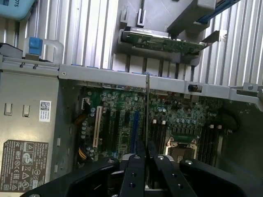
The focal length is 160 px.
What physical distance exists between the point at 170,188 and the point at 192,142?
0.339m

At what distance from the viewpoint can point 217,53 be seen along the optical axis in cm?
39.9

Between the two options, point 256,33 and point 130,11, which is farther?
point 256,33

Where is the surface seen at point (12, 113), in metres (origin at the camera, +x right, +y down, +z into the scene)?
(-0.141, 0.016, 0.190)

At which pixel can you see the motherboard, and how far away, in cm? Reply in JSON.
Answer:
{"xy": [123, 123], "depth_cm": 35.9}

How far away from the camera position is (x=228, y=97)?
22.1 cm

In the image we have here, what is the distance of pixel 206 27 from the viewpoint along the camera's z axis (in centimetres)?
34.9

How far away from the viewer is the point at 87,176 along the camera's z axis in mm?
87

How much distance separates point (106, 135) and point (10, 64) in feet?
0.731

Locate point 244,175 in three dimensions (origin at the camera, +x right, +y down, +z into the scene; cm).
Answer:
(22.3, 14.8, 31.4)

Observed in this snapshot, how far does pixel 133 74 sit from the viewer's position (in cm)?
20.1

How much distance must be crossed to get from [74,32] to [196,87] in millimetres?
281

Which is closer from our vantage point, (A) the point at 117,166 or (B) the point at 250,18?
(A) the point at 117,166

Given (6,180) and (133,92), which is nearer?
(6,180)

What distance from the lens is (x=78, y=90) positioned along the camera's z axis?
12.36 inches

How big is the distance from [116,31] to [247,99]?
0.932 feet

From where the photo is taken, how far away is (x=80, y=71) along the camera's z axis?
19.4 cm

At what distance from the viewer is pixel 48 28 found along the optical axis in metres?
0.341
